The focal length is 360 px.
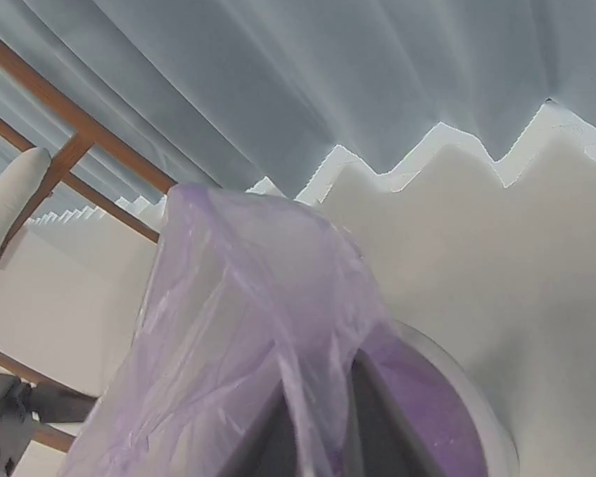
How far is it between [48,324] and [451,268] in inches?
55.84

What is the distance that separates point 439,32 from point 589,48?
6.91 inches

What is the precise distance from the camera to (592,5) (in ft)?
0.787

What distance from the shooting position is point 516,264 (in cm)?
40.8

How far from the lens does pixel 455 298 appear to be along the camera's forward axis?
0.442m

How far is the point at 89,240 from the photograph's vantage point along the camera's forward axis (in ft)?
4.520

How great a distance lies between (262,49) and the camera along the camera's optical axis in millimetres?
503

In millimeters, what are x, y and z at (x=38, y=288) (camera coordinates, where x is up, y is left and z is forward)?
(-269, 1199, 1525)

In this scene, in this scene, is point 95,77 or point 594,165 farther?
point 95,77

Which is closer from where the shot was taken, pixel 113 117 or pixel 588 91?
pixel 588 91

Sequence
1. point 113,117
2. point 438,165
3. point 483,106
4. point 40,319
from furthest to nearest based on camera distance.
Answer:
point 40,319 → point 113,117 → point 438,165 → point 483,106

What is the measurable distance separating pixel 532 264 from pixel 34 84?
653 mm

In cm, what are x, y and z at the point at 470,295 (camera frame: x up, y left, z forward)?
(-7.8, -21.4, 43.2)

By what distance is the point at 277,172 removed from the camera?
2.098ft

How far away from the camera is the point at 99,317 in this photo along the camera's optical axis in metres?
1.019

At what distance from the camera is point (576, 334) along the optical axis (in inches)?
13.06

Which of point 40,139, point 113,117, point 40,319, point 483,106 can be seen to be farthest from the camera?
point 40,319

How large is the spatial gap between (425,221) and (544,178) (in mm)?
183

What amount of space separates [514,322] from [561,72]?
31.7 centimetres

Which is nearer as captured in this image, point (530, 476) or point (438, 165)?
point (530, 476)

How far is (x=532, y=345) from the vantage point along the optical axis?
1.180 feet

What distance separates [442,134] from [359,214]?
0.199 m

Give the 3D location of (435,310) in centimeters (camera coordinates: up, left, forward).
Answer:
(-9.7, -17.5, 45.4)
